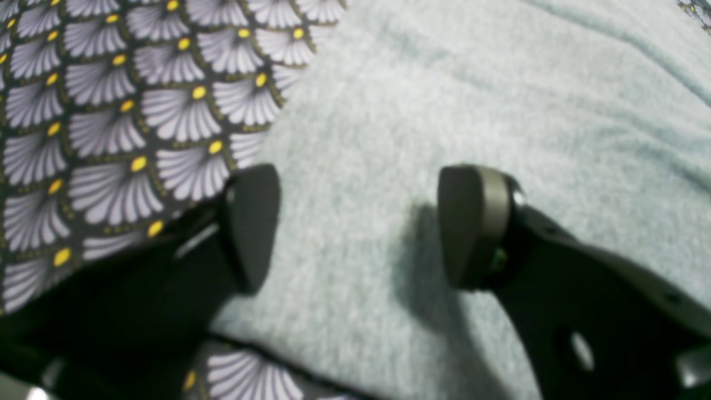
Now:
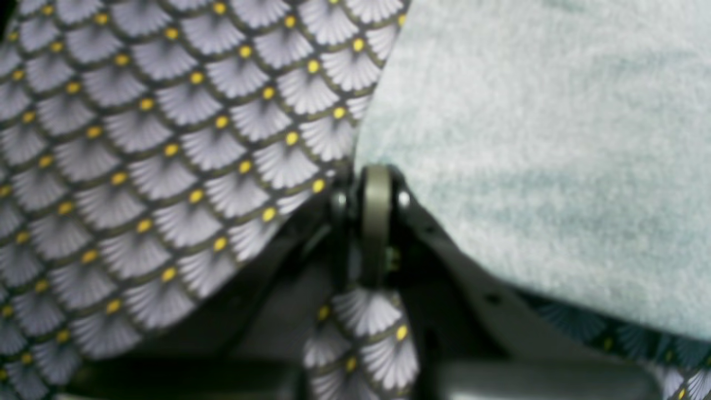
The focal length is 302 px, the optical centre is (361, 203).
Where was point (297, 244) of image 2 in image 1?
on the gripper
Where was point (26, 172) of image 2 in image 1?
out of view
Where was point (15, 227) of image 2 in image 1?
out of view
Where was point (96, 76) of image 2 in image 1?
out of view
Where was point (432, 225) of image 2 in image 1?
on the gripper
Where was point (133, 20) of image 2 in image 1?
out of view
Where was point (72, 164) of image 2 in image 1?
out of view
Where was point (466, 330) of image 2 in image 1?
on the gripper
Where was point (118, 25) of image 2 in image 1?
out of view
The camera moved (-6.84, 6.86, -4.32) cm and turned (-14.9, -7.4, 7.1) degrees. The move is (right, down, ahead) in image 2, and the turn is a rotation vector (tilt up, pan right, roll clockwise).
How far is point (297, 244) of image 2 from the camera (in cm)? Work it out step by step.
Same point in image 1: it moves with the camera, so can't triangulate
Depth by eye ≈ 8.0 cm
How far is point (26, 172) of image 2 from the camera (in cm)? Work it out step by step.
Same point in image 1: out of view, so can't triangulate
Depth by eye ≈ 15.1 cm
